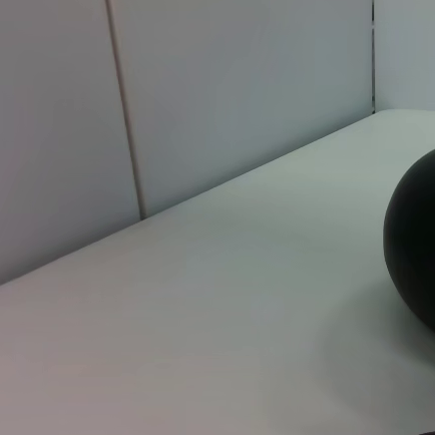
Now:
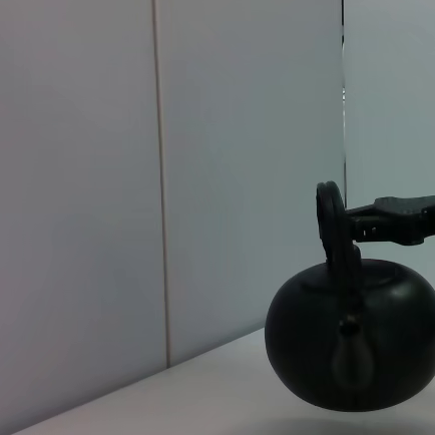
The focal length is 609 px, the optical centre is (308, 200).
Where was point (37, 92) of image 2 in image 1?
out of view
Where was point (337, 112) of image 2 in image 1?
out of view
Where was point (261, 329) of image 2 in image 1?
[267, 163]
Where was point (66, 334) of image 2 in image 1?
out of view
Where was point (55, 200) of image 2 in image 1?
out of view
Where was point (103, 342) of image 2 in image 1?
[36, 192]
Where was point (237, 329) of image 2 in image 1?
[235, 165]
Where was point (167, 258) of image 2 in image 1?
[123, 68]
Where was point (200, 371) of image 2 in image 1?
[185, 224]
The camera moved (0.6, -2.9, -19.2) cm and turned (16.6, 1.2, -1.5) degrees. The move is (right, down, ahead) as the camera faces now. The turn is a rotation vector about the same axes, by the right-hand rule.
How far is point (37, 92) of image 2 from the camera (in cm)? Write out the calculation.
In image 1: out of view, so can't triangulate
Depth by eye ≈ 50.4 cm
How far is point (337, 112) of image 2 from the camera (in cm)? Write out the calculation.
In image 1: out of view, so can't triangulate
Depth by eye ≈ 93.1 cm
